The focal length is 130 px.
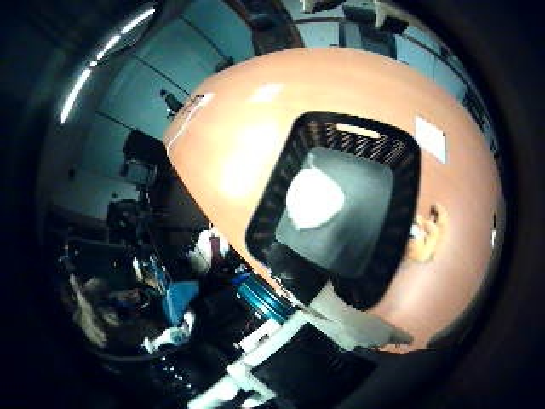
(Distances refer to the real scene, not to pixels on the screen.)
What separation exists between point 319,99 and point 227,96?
2.391ft

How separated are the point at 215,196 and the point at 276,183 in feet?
1.159

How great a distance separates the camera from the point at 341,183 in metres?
0.328

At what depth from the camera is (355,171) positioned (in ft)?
1.036

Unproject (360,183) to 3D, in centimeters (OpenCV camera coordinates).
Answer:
(24.6, -4.9, 30.4)

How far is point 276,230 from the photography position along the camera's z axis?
38.2cm

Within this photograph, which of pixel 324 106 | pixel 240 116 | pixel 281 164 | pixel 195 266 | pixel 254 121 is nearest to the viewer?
pixel 281 164

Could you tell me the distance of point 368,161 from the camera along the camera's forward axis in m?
0.302

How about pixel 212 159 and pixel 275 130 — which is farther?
pixel 212 159

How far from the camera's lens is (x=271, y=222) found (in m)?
0.347

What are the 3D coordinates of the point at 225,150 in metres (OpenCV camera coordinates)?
(-0.217, -0.246, 0.584)

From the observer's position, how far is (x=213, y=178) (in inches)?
22.64

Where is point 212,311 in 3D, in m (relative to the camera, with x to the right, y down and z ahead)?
(-0.248, 0.470, 0.408)

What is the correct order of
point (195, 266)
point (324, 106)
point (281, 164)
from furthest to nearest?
1. point (195, 266)
2. point (324, 106)
3. point (281, 164)

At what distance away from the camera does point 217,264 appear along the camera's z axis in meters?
1.017

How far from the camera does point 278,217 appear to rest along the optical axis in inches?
14.62

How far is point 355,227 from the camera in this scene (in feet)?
0.951

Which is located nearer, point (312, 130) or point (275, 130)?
point (312, 130)

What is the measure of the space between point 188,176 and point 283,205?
65.5 cm

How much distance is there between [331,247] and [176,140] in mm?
1483

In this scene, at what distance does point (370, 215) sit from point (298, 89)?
615 mm

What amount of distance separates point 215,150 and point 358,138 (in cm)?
63.7

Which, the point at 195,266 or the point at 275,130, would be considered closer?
the point at 275,130
